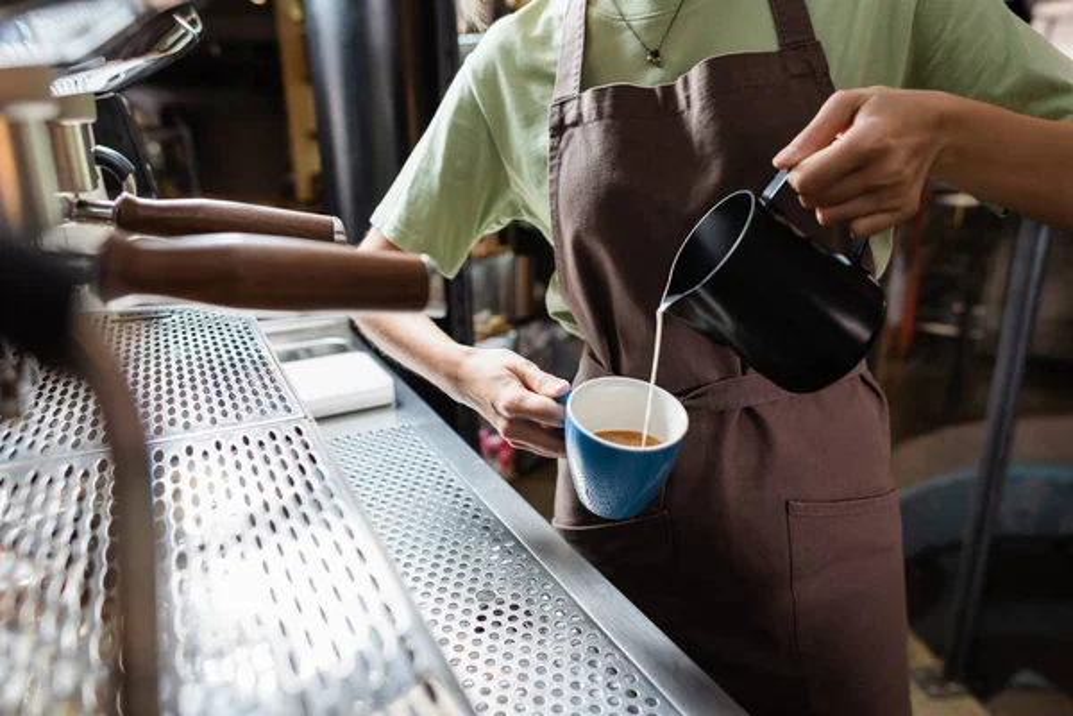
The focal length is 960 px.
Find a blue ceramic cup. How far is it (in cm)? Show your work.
Location: (616, 462)
Edge pixels: (614, 518), (626, 378)
Size in the image = sqrt((626 - 614)**2 + (518 - 378)**2) = 141 px
Physical size ~ 8.4 cm
Depth = focal length * physical size / size in the image = 960 * 8.4 / 141 = 57.2 cm
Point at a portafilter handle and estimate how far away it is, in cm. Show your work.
Location: (267, 272)
Edge pixels: (99, 262), (442, 287)
Size in the image = sqrt((442 - 99)**2 + (287 - 262)**2) = 344 px
Physical size ~ 13.5 cm
Depth = focal length * physical size / size in the image = 960 * 13.5 / 344 = 37.7 cm
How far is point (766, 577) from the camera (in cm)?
69.6
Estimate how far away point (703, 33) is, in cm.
68.9
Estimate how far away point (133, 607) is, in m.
0.406
